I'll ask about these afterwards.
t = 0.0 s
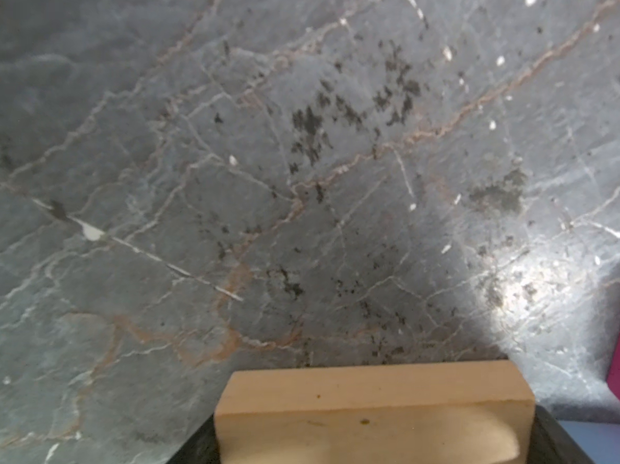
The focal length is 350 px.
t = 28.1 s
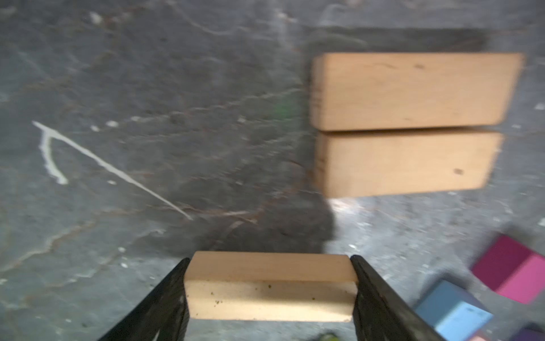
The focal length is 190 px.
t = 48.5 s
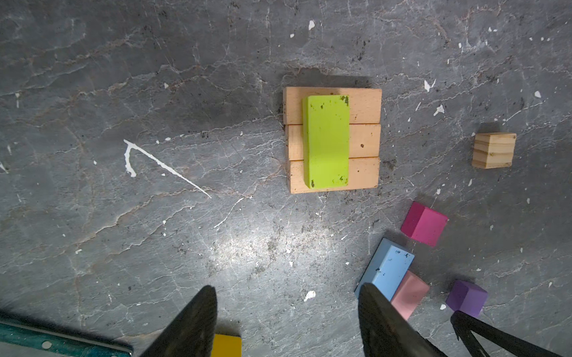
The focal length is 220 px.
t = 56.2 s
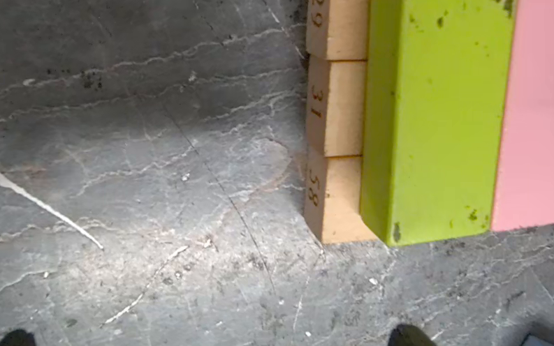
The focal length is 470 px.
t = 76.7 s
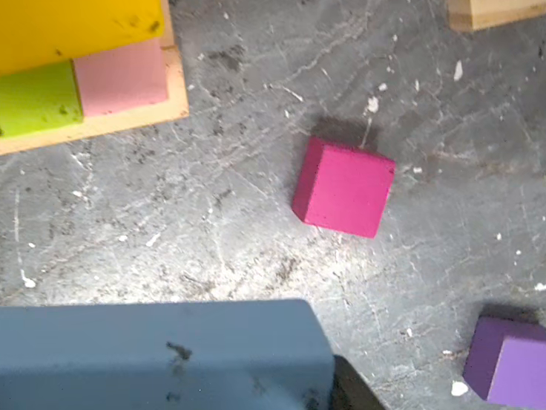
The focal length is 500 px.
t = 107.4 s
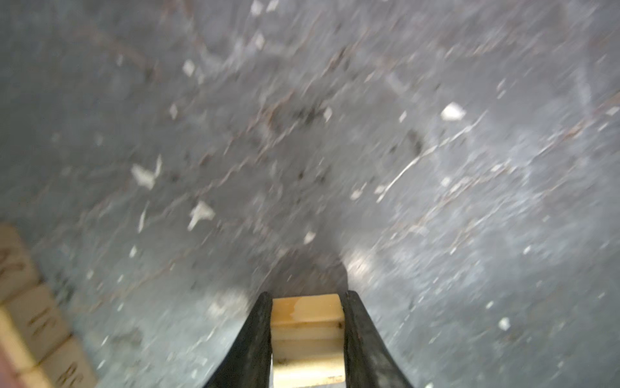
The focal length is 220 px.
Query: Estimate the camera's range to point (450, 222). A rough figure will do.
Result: 99 mm
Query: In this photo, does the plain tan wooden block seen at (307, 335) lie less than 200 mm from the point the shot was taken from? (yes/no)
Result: yes
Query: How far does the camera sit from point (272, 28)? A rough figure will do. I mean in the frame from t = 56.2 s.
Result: 128 mm
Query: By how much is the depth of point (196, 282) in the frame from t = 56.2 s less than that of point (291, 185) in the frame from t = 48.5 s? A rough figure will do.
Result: 25 mm
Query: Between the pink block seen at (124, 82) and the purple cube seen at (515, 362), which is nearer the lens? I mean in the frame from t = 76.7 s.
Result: the pink block
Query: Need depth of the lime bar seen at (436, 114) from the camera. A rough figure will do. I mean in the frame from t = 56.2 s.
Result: 121 mm
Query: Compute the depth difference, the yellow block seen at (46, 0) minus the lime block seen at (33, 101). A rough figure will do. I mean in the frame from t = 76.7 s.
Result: -35 mm
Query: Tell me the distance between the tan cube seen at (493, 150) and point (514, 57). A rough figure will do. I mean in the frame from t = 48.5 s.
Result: 82 mm
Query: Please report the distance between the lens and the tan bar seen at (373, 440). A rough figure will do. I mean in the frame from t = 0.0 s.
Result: 82 mm
